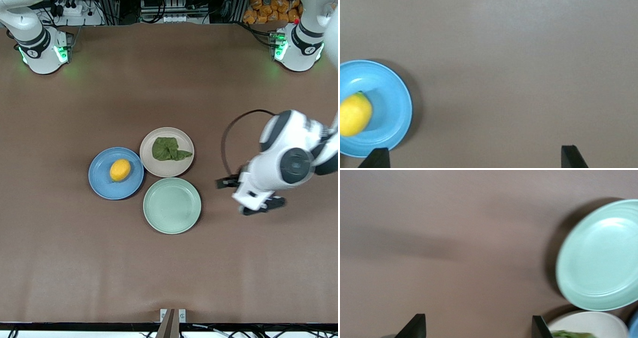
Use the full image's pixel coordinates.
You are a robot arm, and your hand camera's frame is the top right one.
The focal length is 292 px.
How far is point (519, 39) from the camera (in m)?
0.599
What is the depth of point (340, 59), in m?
0.595
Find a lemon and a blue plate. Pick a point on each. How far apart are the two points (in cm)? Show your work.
Lemon: pixel (351, 114), depth ~ 55.2 cm
Blue plate: pixel (395, 107), depth ~ 59.9 cm
Difference across the image ~ 6.9 cm
Depth difference = 59.9 - 55.2 = 4.7 cm
Straight-line distance = sqrt(difference across the image**2 + depth difference**2) = sqrt(6.9**2 + 4.7**2) = 8.3 cm
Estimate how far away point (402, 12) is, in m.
0.590
